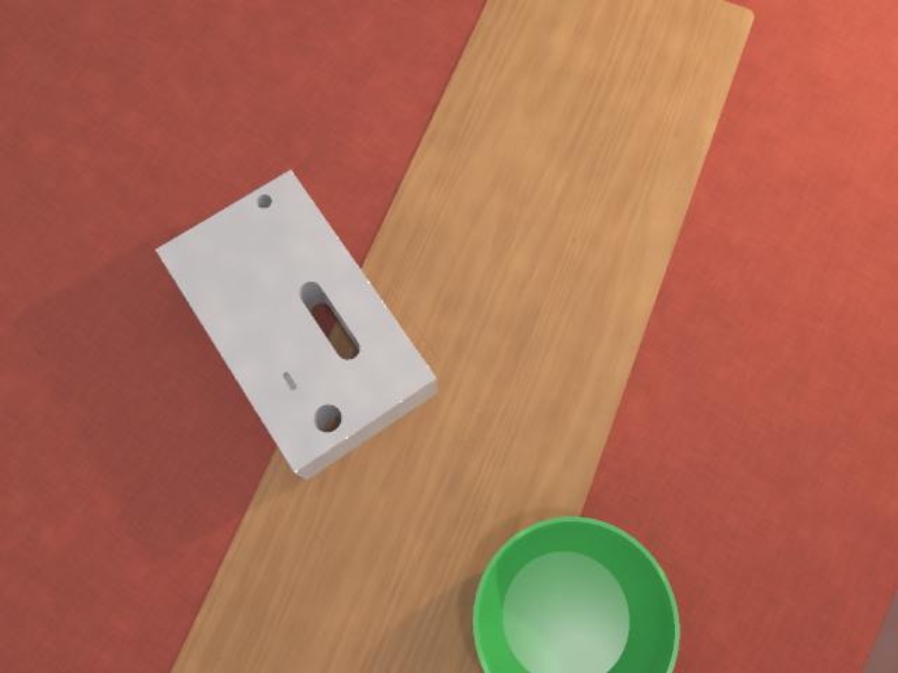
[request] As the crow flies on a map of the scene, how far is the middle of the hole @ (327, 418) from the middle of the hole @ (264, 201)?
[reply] Approx. 15.6 cm.
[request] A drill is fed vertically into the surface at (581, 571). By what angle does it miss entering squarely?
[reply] Approx. 0 degrees.
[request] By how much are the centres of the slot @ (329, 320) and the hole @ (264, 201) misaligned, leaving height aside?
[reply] Approx. 9.6 cm.
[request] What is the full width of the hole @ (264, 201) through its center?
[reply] Approx. 1.0 cm.
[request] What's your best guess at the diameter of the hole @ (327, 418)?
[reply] Approx. 1.8 cm.
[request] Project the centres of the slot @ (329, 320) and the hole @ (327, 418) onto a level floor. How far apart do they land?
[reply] Approx. 6.4 cm.
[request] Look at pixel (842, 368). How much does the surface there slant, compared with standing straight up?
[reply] Approx. 90 degrees.
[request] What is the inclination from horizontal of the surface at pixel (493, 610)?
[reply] Approx. 51 degrees.
